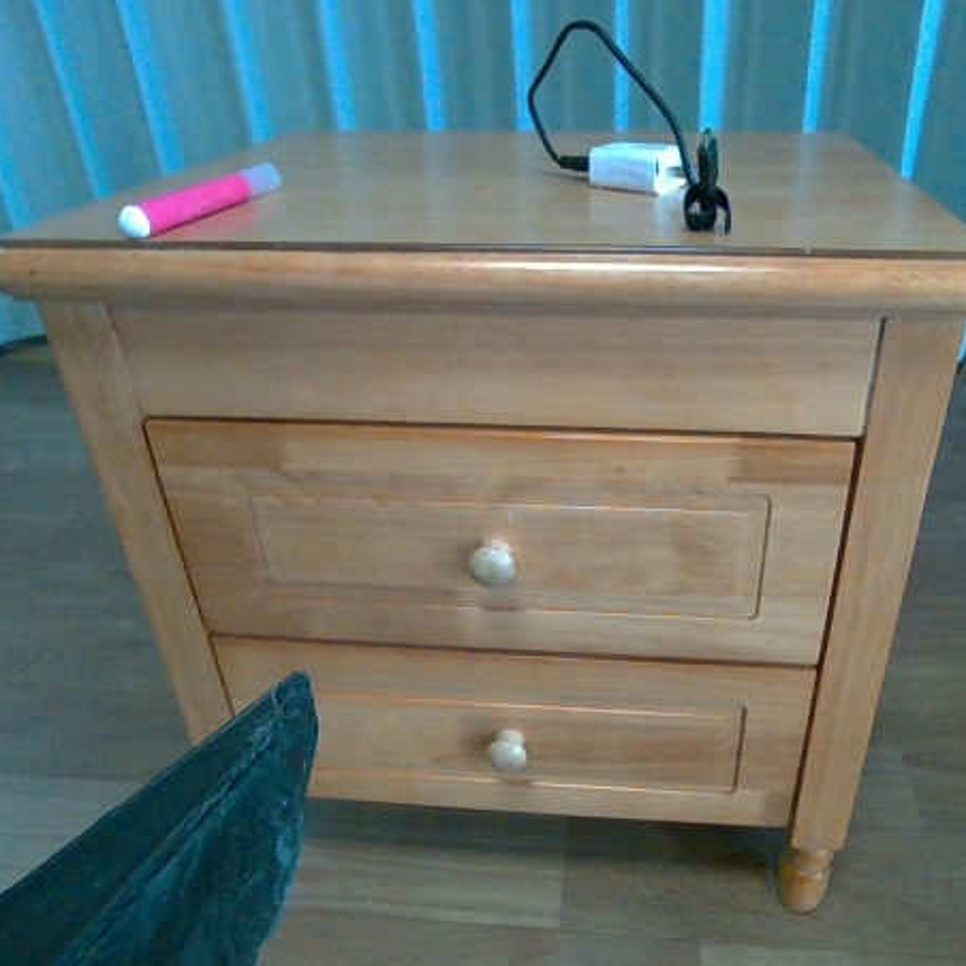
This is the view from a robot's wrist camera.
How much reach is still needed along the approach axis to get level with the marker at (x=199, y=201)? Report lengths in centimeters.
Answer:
38.7
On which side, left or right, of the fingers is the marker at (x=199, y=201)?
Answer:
left
